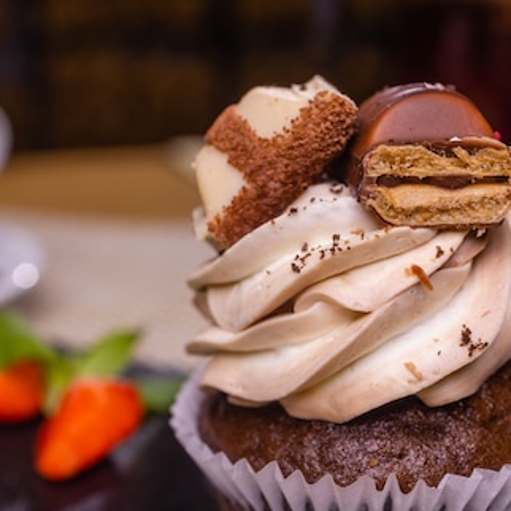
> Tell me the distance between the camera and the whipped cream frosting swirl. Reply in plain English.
In camera coordinates, the whipped cream frosting swirl has a depth of 311 mm.
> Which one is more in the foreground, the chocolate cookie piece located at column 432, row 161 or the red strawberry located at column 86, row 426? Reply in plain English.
Comparing the chocolate cookie piece located at column 432, row 161 and the red strawberry located at column 86, row 426, the smaller distance from the camera belongs to the chocolate cookie piece.
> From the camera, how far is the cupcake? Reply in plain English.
The distance from the camera to the cupcake is 315 mm.
